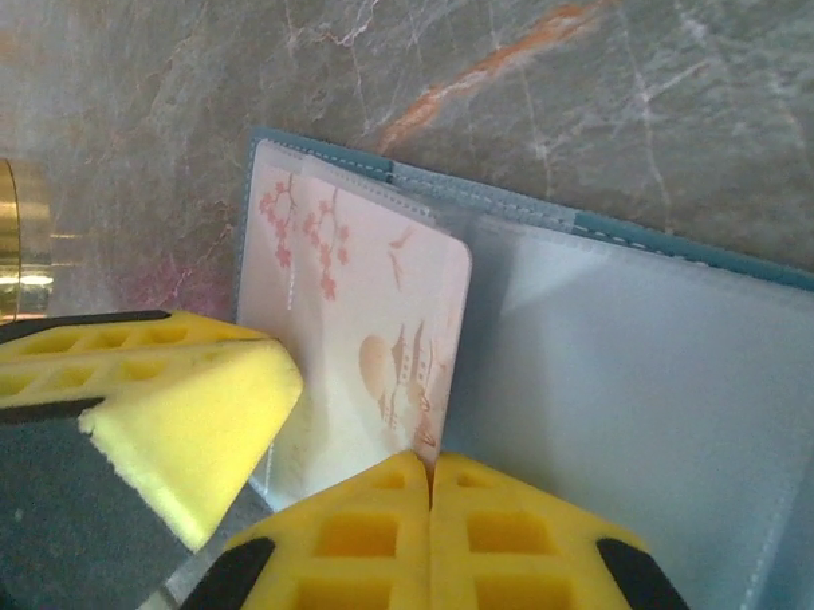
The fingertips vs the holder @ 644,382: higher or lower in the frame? Lower
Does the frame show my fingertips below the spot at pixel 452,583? No
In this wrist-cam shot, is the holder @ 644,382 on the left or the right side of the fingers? Right
